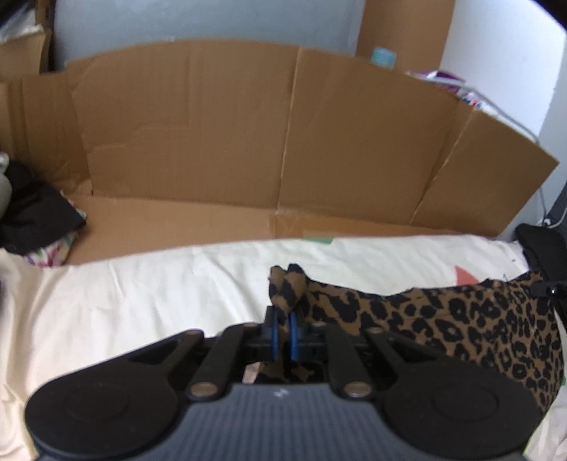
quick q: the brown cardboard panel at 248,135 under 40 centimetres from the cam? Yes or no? Yes
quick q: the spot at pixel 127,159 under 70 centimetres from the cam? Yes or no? Yes
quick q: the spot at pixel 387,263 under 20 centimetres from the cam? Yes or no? No
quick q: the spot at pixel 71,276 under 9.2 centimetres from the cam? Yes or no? No
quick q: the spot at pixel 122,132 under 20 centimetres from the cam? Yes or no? No
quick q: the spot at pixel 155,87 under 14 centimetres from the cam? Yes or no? No
